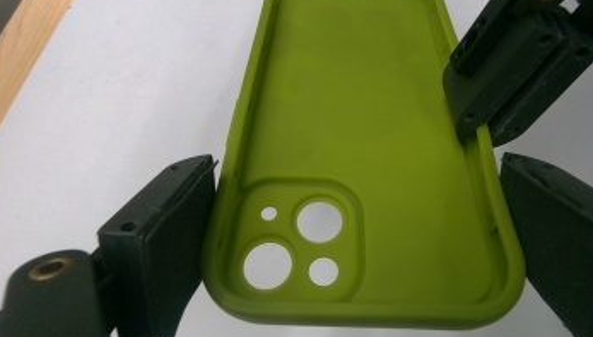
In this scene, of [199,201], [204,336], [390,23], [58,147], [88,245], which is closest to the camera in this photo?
[199,201]

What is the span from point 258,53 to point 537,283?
0.333 ft

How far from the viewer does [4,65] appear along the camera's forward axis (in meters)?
0.373

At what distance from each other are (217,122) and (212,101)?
1.8 cm

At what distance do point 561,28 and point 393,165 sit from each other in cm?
5.4

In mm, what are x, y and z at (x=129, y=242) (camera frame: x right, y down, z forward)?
(-27, 12, 63)

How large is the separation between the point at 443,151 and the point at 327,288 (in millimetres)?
48

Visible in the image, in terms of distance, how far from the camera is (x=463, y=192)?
0.301 ft

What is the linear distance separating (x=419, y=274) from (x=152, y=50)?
0.287 m

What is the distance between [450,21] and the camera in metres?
0.136

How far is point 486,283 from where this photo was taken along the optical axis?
0.265 ft

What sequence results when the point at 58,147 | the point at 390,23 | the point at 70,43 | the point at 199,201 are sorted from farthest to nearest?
the point at 70,43
the point at 58,147
the point at 390,23
the point at 199,201

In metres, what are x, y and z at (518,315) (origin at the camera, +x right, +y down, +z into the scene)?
(0.114, 0.076, 0.186)

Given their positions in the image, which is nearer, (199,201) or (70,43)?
(199,201)

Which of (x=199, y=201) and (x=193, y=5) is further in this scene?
(x=193, y=5)

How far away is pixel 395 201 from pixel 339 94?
0.138ft

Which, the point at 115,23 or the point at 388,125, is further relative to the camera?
the point at 115,23

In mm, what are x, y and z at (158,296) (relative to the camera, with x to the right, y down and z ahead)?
(-24, 23, 68)

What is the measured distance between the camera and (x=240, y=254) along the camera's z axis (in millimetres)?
88

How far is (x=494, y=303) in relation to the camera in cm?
7.4

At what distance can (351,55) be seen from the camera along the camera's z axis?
133 millimetres

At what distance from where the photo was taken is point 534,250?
0.076 meters

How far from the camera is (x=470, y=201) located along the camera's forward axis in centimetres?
9.0
